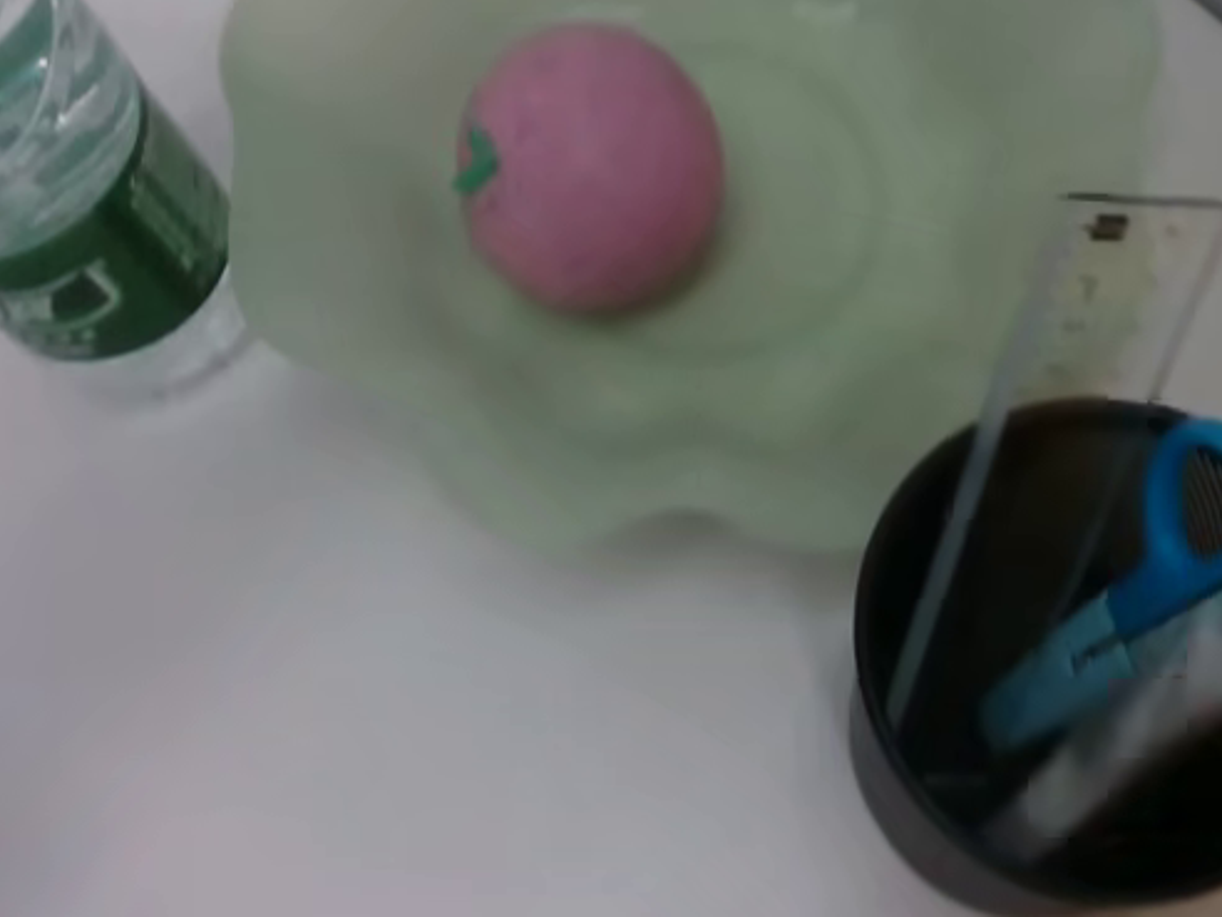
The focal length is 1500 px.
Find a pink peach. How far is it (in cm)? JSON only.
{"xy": [594, 170], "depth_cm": 33.5}
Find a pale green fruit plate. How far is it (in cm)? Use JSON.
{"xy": [989, 1], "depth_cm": 38.2}
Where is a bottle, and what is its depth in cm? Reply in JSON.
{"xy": [83, 200], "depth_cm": 30.1}
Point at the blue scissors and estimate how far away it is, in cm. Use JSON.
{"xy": [1188, 547], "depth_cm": 26.3}
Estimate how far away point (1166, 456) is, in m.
0.26
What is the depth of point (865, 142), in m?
0.40
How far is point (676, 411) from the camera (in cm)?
36.7
